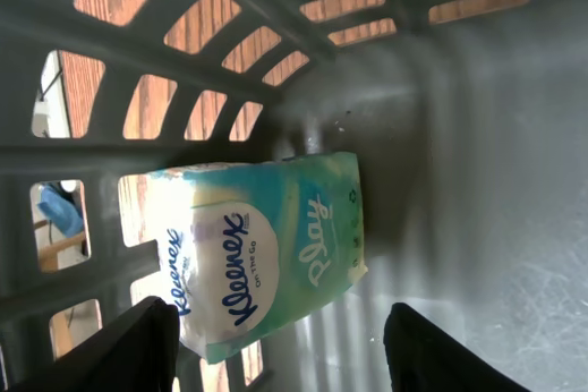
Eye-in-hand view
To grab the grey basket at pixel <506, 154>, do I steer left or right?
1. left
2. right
2.
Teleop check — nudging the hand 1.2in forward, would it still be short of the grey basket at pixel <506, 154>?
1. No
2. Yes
2.
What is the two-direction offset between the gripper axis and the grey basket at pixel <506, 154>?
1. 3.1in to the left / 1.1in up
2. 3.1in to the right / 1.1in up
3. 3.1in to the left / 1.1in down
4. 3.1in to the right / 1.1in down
2.
